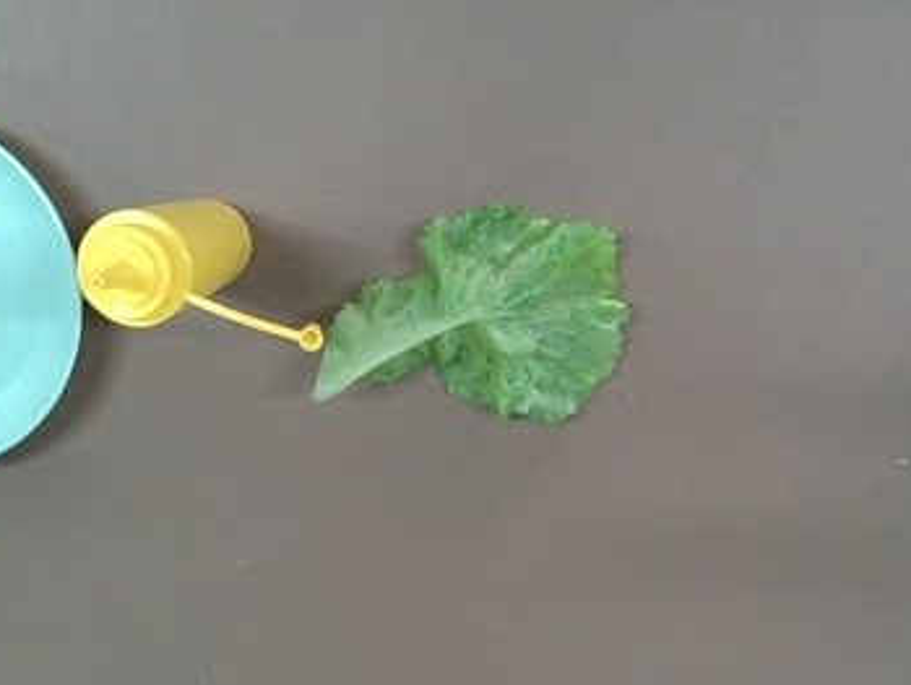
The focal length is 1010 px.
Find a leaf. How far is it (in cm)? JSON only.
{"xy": [519, 313], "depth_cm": 53.3}
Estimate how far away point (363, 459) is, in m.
0.57
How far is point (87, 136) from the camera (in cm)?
53.6
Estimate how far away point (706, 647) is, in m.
0.59
